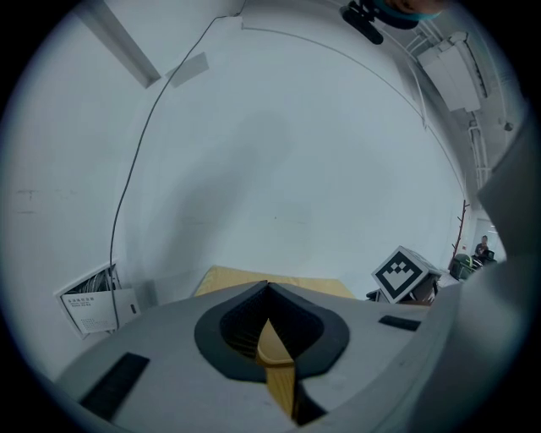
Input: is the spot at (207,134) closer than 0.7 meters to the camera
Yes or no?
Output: yes
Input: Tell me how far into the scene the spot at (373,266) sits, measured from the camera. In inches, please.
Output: 23.5 inches
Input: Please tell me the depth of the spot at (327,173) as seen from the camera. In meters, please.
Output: 0.491 meters
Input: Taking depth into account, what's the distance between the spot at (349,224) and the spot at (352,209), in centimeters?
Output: 7.1 centimeters
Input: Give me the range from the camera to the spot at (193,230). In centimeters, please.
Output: 45.7 centimeters
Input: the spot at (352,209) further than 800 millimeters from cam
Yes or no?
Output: no
